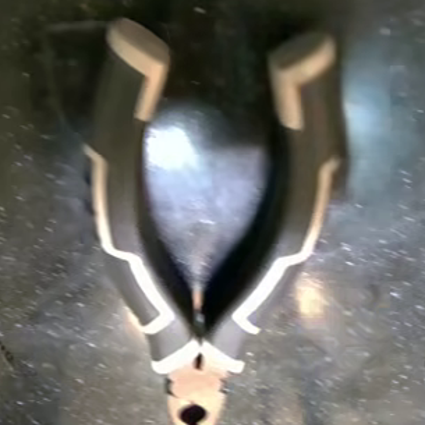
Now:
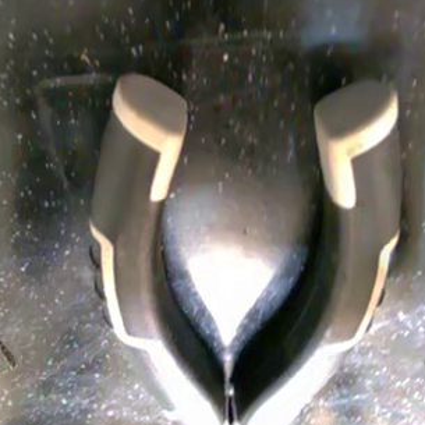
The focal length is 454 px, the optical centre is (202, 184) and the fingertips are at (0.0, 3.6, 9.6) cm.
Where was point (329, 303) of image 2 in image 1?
[281, 219]
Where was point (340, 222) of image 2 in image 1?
[290, 146]
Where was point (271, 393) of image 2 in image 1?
[234, 308]
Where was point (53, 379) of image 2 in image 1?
[41, 309]
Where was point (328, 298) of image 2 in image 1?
[280, 216]
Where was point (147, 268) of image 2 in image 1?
[133, 186]
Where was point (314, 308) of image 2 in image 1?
[270, 228]
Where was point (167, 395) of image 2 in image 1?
[146, 301]
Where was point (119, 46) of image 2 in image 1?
out of view
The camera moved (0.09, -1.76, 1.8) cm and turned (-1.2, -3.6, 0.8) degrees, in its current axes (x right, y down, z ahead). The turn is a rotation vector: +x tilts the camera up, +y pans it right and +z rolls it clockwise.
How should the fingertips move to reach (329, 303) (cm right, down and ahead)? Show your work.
Same point in image 1: (281, 219)
Lens distortion: small
Corrected for the turn = (281, 219) rotated by (1.2, 3.6, -0.8) degrees = (311, 209)
Disparity in y = 209 - 303 = -94 px
Pixels from centre = 209 - 184 = 25 px
Depth = (focal length * move down - pixels from centre * move ahead) / disparity = (454 * (-1.76) - 25 * 1.8) / (-94) = (-799.04 - 45) / (-94) = -844.04 / (-94) = 9.0 cm
Right of the camera = (x - centre x) * depth / focal length = (329 - 202) * 9.0 / 454 = 2.5 cm
Down from the camera = (y - centre y) * depth / focal length = (303 - 184) * 9.0 / 454 = 2.4 cm
Offset = (right, down, depth) - fingertips = (2.5, 2.4, 9.0) - (0.0, 3.6, 9.6) = (2.5, -1.2, -0.6) cm
Is that point where the fingertips would close? maybe
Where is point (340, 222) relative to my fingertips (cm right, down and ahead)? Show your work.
Same point in image 1: (290, 146)
Lens distortion: small
Corrected for the turn = (290, 146) rotated by (1.2, 3.6, -0.8) degrees = (320, 134)
Disparity in y = 134 - 222 = -88 px
Pixels from centre = 134 - 184 = -50 px
Depth = (focal length * move down - pixels from centre * move ahead) / disparity = (454 * (-1.76) - (-50) * 1.8) / (-88) = (-799.04 - (-90)) / (-88) = -709.04 / (-88) = 8.1 cm
Right of the camera = (x - centre x) * depth / focal length = (340 - 202) * 8.1 / 454 = 2.5 cm
Down from the camera = (y - centre y) * depth / focal length = (222 - 184) * 8.1 / 454 = 0.7 cm
Offset = (right, down, depth) - fingertips = (2.5, 0.7, 8.1) - (0.0, 3.6, 9.6) = (2.5, -2.9, -1.5) cm
Is that point where the fingertips would close? no
